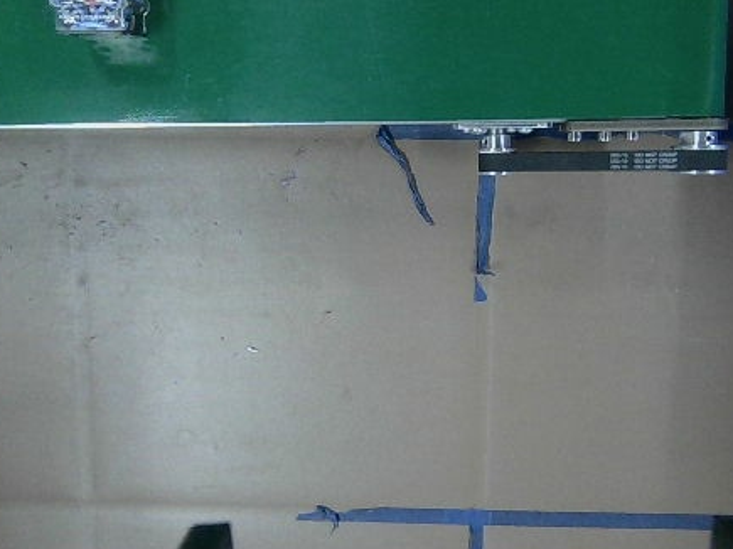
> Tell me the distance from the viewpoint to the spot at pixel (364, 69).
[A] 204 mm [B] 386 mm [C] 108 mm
B
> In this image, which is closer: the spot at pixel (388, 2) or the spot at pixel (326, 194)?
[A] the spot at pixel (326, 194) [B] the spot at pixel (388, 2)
B
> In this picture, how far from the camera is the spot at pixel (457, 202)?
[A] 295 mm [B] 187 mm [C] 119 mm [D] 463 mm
D
